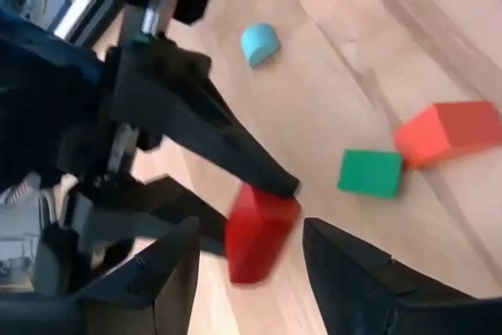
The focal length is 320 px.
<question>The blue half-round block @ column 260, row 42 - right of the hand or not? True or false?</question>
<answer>True</answer>
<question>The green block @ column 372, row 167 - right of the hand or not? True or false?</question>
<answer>True</answer>
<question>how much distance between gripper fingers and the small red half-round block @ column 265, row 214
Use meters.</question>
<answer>Approx. 0.008 meters</answer>
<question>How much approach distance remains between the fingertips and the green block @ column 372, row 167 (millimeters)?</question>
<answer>Approx. 106 millimeters</answer>
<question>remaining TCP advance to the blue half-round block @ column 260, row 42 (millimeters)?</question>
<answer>Approx. 231 millimeters</answer>
